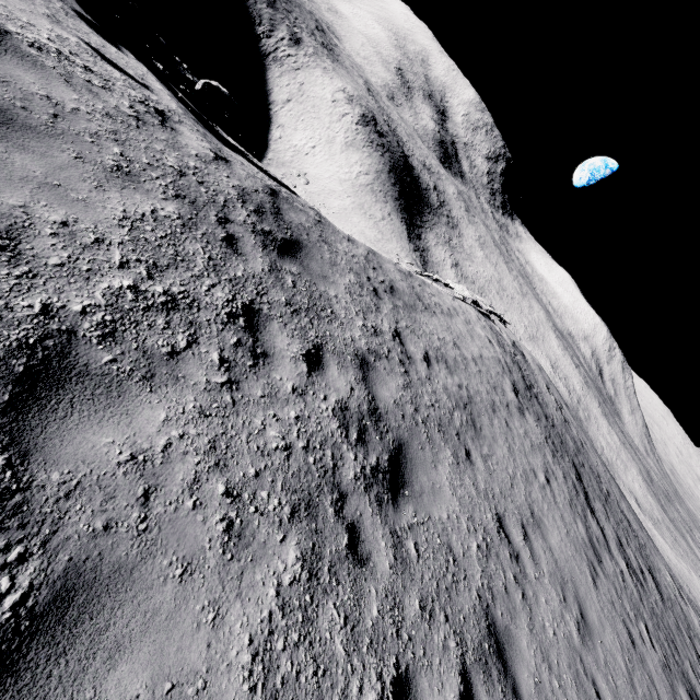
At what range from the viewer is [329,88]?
233ft

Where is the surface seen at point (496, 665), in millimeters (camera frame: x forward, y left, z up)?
(4258, -1776, -3839)

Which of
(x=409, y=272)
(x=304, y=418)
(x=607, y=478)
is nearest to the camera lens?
(x=304, y=418)

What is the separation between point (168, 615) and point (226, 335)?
8.16ft

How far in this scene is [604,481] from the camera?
18.3m

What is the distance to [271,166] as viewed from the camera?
58.9 m

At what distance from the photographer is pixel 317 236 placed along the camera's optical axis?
7.56 metres

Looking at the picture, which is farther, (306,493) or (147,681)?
(306,493)

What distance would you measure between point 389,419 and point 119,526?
3.88 metres

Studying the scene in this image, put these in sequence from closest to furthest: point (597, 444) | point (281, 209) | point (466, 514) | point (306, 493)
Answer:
point (306, 493) < point (466, 514) < point (281, 209) < point (597, 444)

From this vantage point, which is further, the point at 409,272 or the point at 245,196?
the point at 409,272

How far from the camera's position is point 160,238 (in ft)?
12.8

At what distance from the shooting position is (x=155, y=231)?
3.92 metres

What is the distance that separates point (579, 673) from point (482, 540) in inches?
105

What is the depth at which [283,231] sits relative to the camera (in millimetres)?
6383

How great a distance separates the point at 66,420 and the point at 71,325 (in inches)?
31.2

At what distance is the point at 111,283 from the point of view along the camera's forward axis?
3.15 metres

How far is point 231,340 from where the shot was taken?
3.88 m

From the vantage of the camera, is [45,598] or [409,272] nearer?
[45,598]

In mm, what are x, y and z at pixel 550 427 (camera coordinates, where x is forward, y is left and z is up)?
(15383, -8821, -3389)

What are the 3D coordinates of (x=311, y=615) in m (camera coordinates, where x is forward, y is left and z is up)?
(2.88, 0.32, -2.19)

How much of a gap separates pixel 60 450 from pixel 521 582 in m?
6.76

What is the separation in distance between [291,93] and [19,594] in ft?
271
